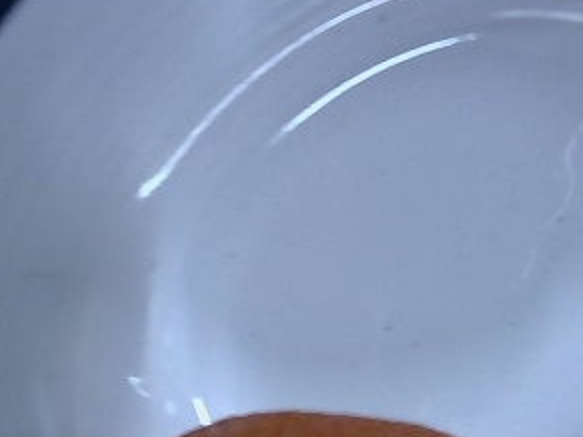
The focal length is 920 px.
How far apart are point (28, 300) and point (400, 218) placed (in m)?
0.066

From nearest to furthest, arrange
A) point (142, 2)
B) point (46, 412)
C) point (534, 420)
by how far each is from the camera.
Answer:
point (142, 2) → point (46, 412) → point (534, 420)

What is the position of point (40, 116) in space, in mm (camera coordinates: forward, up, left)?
(120, 13, 33)

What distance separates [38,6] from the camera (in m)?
0.113

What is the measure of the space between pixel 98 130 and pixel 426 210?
0.209ft

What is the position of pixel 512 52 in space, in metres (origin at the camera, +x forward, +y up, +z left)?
(0.153, 0.026, -0.035)

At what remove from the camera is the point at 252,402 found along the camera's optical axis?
6.83 inches

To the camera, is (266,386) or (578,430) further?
(578,430)

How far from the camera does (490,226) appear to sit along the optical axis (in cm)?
17.0

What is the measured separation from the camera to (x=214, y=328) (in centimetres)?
16.3

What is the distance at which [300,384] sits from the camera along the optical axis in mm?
176

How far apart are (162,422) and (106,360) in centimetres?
2.0

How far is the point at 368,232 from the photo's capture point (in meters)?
0.164

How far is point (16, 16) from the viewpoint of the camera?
0.371ft

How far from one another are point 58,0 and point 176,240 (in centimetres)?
4.8

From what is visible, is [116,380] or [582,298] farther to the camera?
[582,298]

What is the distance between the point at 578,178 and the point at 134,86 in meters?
0.085

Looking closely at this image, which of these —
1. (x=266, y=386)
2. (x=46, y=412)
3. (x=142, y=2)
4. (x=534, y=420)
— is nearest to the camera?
(x=142, y=2)

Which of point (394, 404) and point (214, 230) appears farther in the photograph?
point (394, 404)

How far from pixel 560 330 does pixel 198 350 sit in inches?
2.90

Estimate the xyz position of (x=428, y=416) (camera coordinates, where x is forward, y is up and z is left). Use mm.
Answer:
(189, -41, -28)

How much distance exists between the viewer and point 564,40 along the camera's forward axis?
153 mm

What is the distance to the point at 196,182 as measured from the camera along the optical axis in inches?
5.73
